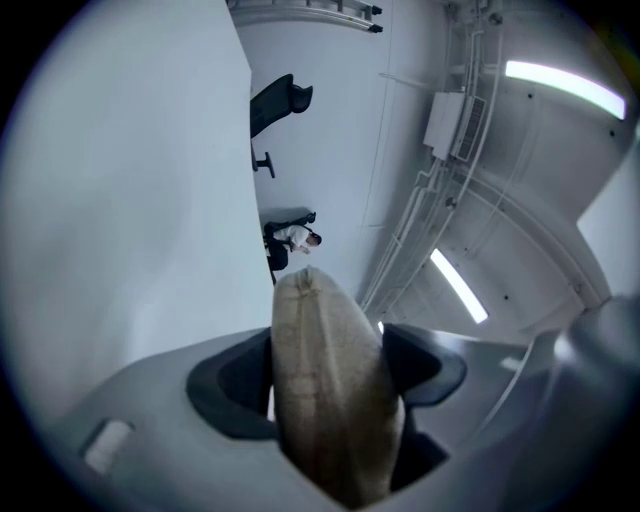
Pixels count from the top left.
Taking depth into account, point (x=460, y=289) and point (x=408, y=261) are 1.7 m apart.
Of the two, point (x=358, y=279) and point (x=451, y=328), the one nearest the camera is point (x=451, y=328).
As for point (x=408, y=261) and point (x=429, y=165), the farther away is point (x=408, y=261).
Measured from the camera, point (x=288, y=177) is 2.0 m away.
